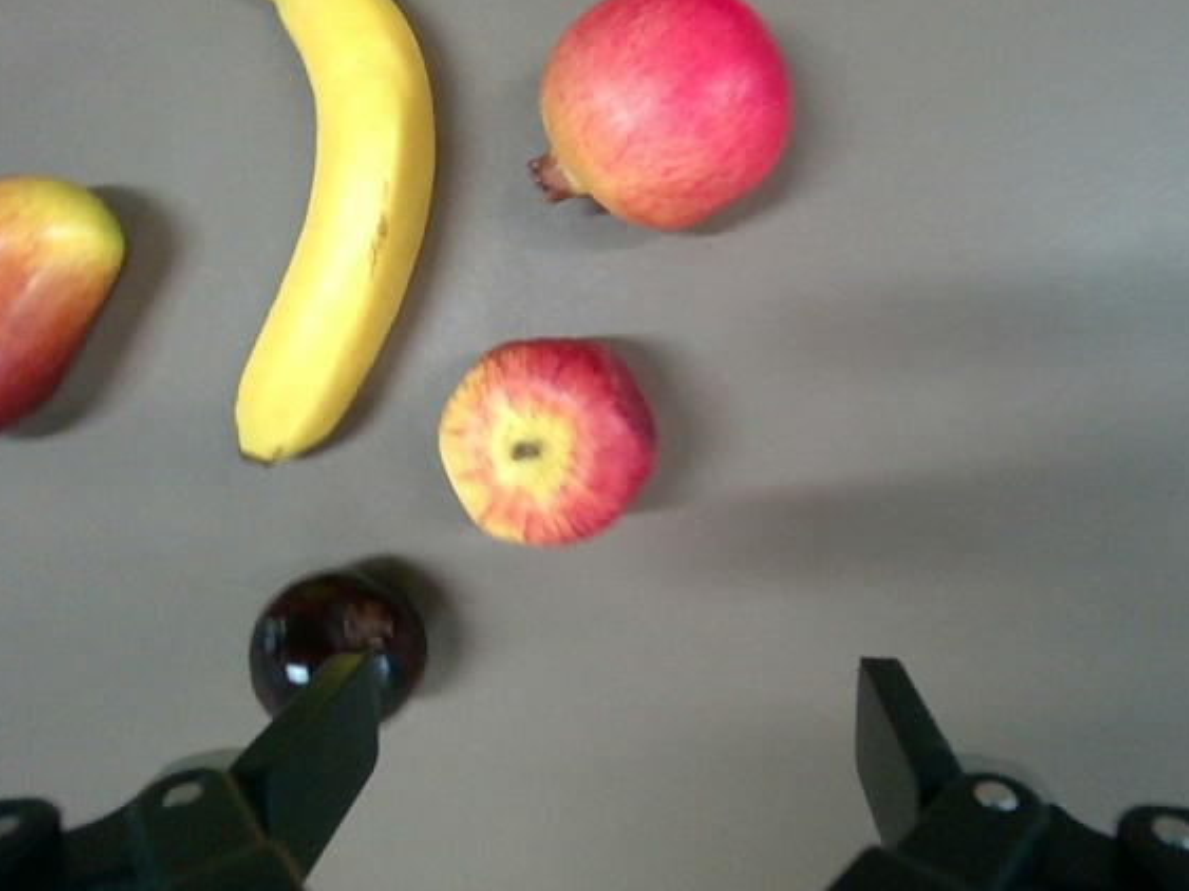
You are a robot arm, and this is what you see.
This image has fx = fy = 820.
Q: To get rid of the yellow banana at x=330, y=319 with a single half-width crop, which side should I cut away, left or right?
A: left
Q: Suppose something hits the evenly pinkish-red round fruit at x=664, y=87 on the side opposite the yellow banana at x=330, y=319. Does the evenly pinkish-red round fruit at x=664, y=87 move right or left in the image?
A: left
Q: Because of the small dark fruit at x=326, y=615, which side of the frame is the risky lane, right or left?
A: left
Q: Which way must the camera pan, left or right, for the small dark fruit at x=326, y=615 to leave the frame without ever passing the middle?
A: right
Q: Counting pixel rows from the top of the image, which of the small dark fruit at x=326, y=615 or the apple at x=545, y=427 has the lower row index?
A: the apple
